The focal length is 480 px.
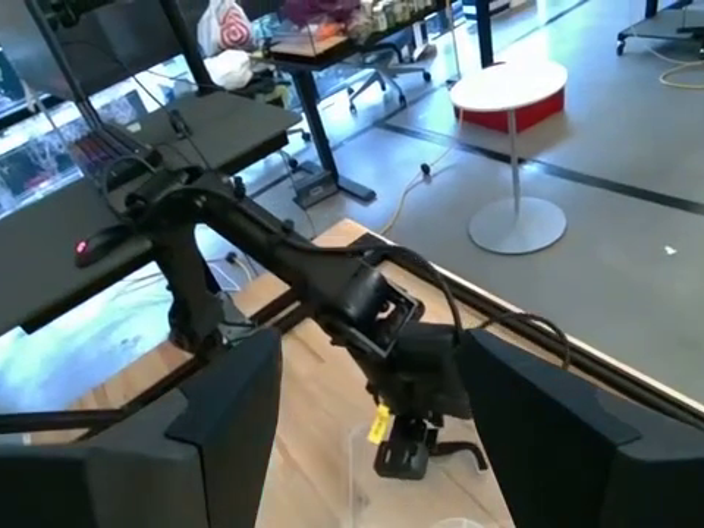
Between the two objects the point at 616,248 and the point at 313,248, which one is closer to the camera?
the point at 313,248

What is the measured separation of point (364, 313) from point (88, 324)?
7.957 ft

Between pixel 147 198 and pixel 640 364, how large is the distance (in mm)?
1522

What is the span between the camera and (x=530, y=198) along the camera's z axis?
7.259 ft

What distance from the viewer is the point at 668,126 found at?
2.38m

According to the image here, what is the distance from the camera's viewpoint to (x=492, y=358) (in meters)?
0.09

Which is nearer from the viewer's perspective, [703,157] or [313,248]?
[313,248]

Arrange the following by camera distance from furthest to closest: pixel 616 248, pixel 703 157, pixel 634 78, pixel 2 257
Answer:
1. pixel 634 78
2. pixel 703 157
3. pixel 616 248
4. pixel 2 257

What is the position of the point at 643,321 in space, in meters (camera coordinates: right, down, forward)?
(0.957, 0.191, 1.594)

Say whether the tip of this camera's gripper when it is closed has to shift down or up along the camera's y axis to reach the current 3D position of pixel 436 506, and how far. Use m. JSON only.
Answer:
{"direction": "down", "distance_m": 0.265}

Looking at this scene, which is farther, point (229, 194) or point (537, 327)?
point (537, 327)

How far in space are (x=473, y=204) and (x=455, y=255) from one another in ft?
1.27

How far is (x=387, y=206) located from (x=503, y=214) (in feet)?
2.04

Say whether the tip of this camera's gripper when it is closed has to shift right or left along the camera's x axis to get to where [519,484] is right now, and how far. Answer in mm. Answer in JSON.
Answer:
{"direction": "right", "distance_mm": 23}

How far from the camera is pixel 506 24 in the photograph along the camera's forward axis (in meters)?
4.12

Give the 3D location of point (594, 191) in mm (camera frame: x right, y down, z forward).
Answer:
(1084, -325, 2163)

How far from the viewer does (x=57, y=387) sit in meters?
2.08

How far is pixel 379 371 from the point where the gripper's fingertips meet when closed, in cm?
37.7

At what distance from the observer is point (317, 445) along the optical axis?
658 mm

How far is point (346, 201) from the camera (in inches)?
105.60

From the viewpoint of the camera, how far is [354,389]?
28.10 inches

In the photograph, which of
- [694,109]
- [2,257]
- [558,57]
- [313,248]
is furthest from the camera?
[558,57]

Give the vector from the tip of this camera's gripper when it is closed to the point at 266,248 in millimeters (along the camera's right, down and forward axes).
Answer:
(-90, -34, 353)

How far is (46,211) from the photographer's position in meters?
1.26

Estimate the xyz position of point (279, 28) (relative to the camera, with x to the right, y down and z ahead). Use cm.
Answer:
(-39.4, -127.1, 254.1)

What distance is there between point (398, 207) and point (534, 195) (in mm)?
661

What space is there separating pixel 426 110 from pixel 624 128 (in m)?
1.27
